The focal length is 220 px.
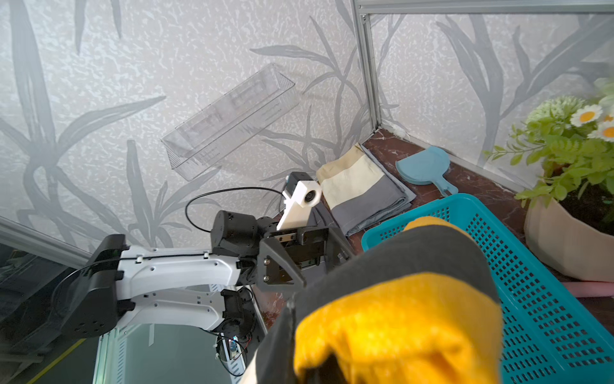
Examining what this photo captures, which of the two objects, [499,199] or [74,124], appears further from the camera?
[499,199]

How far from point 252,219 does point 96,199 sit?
1.622 feet

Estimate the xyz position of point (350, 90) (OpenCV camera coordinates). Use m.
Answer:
(0.181, -0.348, 0.783)

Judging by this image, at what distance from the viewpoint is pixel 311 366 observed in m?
0.064

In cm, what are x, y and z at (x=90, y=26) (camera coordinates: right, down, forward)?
(-40.7, -30.1, 41.6)

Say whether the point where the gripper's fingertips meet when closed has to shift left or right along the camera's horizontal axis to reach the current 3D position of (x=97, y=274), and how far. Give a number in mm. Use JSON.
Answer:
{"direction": "left", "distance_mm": 284}

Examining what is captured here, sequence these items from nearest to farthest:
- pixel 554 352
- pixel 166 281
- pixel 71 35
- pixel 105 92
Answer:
pixel 166 281 → pixel 554 352 → pixel 71 35 → pixel 105 92

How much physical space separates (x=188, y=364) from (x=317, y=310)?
75.6 cm

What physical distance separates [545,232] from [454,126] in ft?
1.164

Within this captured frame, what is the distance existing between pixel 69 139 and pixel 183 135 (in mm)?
229

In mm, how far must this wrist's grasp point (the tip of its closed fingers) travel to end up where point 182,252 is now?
329

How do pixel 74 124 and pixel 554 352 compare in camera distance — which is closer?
pixel 554 352

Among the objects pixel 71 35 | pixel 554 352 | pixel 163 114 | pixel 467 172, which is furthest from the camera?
pixel 467 172

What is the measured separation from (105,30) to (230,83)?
0.253m

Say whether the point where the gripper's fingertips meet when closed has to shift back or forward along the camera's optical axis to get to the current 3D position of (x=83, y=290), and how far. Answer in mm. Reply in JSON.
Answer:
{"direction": "forward", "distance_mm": 199}

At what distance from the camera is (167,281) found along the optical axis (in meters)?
0.337

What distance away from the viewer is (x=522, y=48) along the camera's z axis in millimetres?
419

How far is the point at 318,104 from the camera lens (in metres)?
0.748

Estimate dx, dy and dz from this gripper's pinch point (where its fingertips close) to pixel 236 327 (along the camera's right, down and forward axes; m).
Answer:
(-0.157, 0.254, 0.429)

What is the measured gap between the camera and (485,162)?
24.57 inches

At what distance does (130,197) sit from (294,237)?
541mm

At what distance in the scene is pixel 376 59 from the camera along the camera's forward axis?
0.729m

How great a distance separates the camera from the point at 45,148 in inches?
18.58

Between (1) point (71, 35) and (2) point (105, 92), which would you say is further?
(2) point (105, 92)

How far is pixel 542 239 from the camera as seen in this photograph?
1.334ft

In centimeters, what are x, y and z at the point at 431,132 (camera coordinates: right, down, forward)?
(44.3, -19.1, 72.5)

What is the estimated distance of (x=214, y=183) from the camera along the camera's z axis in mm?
710
